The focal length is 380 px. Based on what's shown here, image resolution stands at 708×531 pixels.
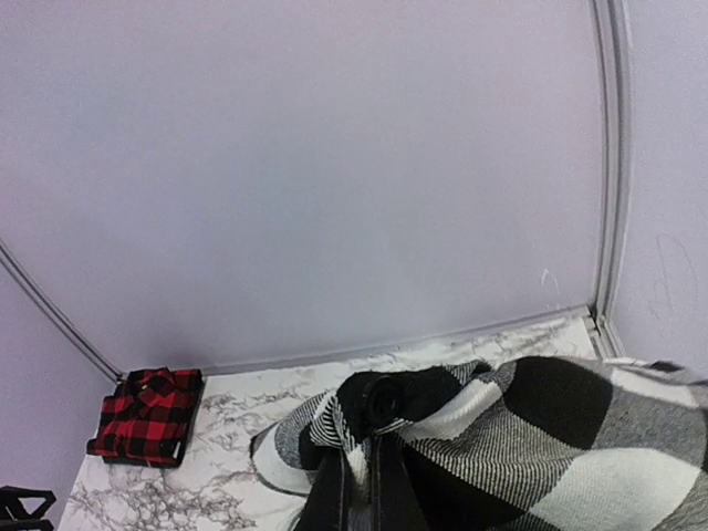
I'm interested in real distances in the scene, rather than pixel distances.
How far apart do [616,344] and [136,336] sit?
99.0 cm

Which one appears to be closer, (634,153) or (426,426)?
(426,426)

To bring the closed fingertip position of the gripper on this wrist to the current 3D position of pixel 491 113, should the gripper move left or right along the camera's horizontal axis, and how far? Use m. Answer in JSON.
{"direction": "right", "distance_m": 0.177}

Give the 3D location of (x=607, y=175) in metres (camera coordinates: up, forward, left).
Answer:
(0.120, 0.431, -0.363)

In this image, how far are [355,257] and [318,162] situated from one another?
0.530 feet

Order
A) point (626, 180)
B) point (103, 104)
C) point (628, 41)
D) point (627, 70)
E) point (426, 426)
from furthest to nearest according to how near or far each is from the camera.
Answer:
point (103, 104)
point (626, 180)
point (627, 70)
point (628, 41)
point (426, 426)

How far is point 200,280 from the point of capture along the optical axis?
0.646m

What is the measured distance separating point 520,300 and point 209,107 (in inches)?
22.20

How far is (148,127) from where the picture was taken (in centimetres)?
47.0

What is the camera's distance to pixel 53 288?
734mm

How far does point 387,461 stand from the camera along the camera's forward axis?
0.246 ft

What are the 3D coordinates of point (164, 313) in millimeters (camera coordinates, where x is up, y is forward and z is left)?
(-106, 722, 372)

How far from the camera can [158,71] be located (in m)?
0.416

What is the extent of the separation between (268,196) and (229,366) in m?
0.449

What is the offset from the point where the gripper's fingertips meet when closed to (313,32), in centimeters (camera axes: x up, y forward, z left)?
(31.3, 28.5, 3.7)

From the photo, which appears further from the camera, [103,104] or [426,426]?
[103,104]

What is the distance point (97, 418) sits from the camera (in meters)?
0.841

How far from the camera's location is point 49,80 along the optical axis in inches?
16.51

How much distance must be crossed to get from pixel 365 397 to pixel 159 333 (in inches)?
31.89

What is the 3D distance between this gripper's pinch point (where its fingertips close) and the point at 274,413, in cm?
61.9

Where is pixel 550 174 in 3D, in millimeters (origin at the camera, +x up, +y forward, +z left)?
(119, 454, -277)

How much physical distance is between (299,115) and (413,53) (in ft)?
0.517

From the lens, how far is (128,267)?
651mm

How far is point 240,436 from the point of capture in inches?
25.12

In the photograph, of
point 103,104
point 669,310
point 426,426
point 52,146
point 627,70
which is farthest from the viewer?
point 52,146

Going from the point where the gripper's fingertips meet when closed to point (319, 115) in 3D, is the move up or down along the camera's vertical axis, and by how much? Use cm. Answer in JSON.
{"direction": "up", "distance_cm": 23.2}

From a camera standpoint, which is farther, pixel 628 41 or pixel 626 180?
pixel 626 180
